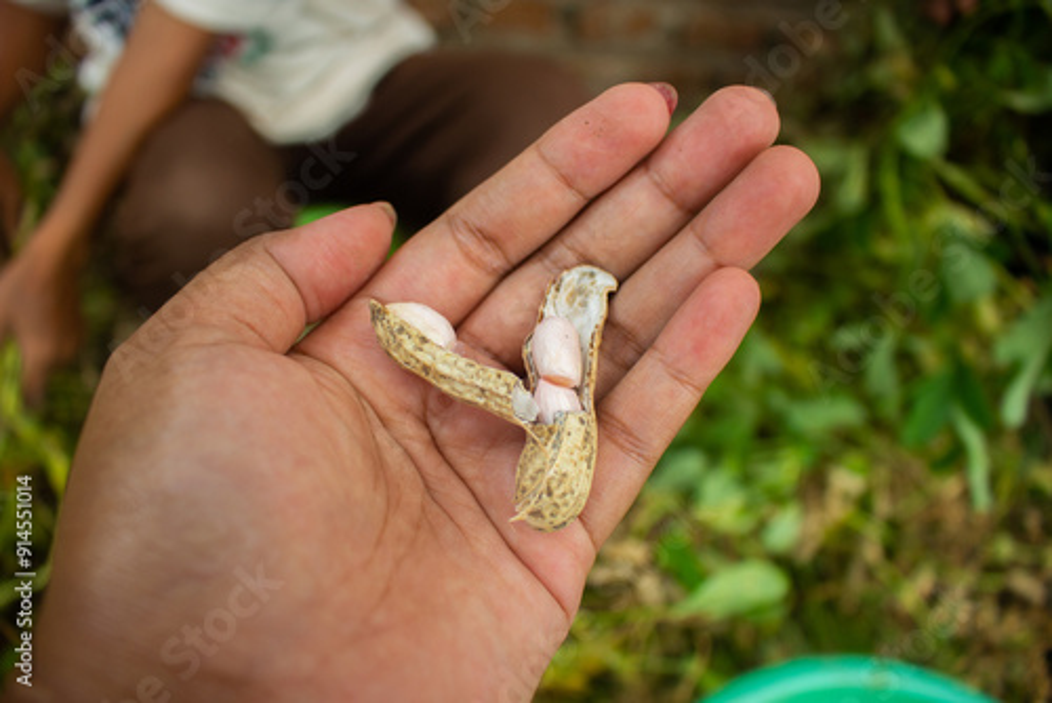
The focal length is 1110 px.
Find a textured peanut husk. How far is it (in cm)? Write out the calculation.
Position in the image: (506, 392)
Edge pixels: (375, 302), (585, 501)
Span in pixels = √((585 - 375)² + (501 - 302)²) = 289 px
Real span ≈ 6.0 cm
Distance from the camera = focal length · real span / span in pixels = 1110 · 6.0 / 289 = 23.0 cm
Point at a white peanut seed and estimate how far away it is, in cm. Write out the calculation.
Position in the image: (556, 352)
Edge pixels: (550, 316), (564, 386)
Span in pixels = √((564 - 550)² + (386 - 316)²) = 71 px
Real span ≈ 1.5 cm
Distance from the camera = focal length · real span / span in pixels = 1110 · 1.5 / 71 = 23.5 cm
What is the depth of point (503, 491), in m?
0.23
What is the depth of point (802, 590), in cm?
32.2
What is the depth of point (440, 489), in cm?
23.2
